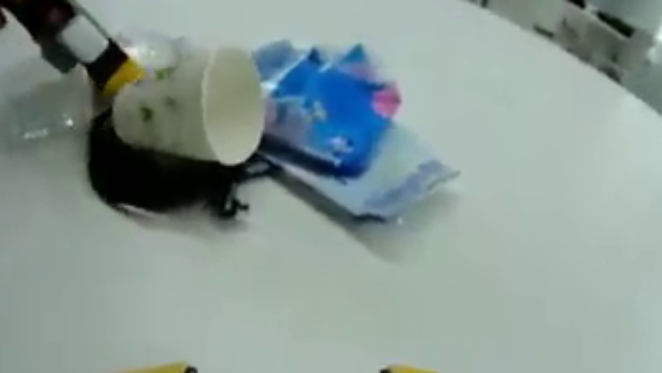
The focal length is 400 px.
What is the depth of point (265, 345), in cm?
19.2
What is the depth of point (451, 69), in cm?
50.4
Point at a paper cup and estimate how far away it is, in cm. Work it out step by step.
Pixel: (196, 111)
Opposite edges: (188, 56), (188, 157)
Size in the image = 157 − 56 = 101 px
Physical size ≈ 5.9 cm
Distance from the camera = focal length × physical size / size in the image = 400 × 5.9 / 101 = 23.4 cm
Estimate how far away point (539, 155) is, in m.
0.39
